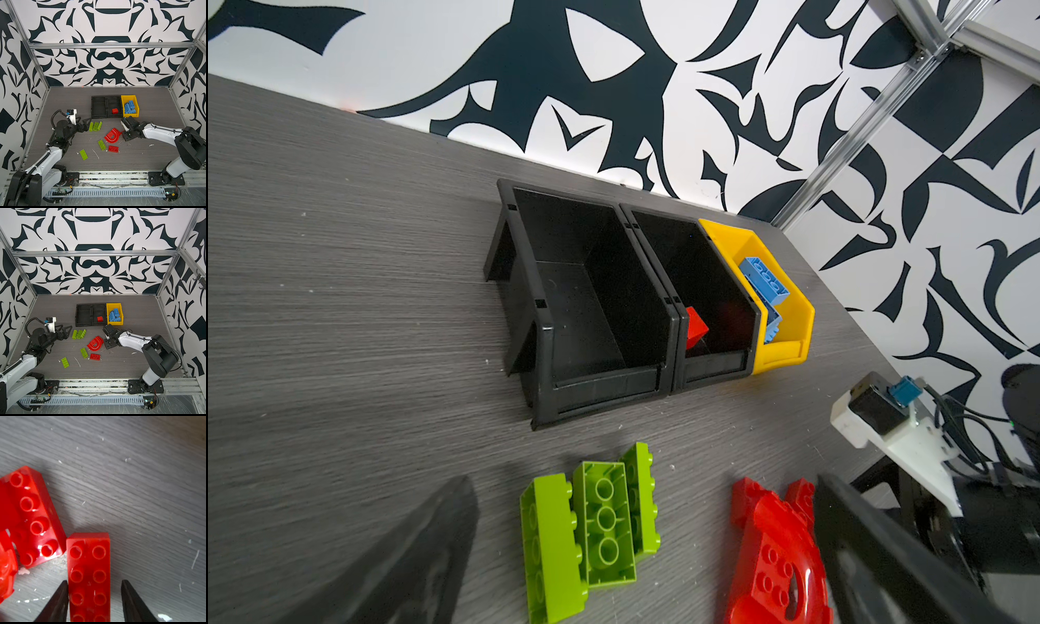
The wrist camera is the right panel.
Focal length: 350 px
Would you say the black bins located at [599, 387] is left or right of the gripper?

left

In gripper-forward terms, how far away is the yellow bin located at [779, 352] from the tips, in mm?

about 276 millimetres

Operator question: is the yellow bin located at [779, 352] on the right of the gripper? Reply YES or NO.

YES

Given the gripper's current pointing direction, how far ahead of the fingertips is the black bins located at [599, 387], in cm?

about 13.8 centimetres

